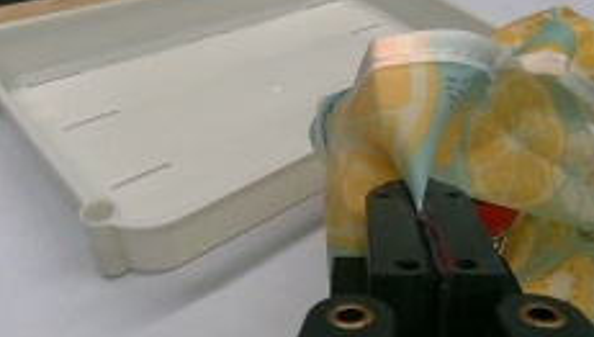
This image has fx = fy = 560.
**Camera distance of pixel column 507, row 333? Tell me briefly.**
6.6cm.

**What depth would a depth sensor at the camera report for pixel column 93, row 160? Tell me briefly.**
Somewhere near 33.0cm.

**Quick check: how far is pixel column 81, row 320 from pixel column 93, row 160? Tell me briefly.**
That's roughly 10.6cm.

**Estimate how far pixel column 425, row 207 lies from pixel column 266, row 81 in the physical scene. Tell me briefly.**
It's about 31.0cm.

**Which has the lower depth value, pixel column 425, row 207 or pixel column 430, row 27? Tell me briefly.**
It's pixel column 425, row 207.

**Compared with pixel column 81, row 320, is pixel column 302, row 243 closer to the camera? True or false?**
False.

